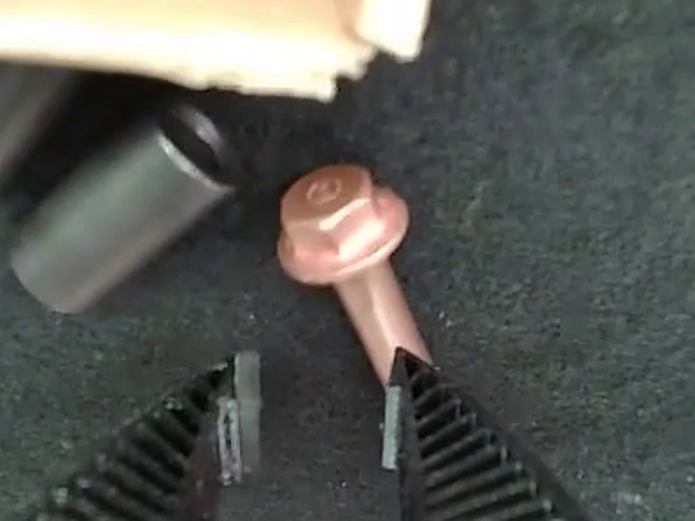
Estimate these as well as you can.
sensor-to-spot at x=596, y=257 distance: 13.1 cm.
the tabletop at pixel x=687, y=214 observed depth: 12.6 cm.
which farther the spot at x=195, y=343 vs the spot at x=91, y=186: The spot at x=195, y=343.
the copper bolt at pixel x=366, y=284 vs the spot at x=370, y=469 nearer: The copper bolt at pixel x=366, y=284.
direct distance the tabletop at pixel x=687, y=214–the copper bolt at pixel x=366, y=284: 5.1 cm.
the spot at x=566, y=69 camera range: 11.6 cm.
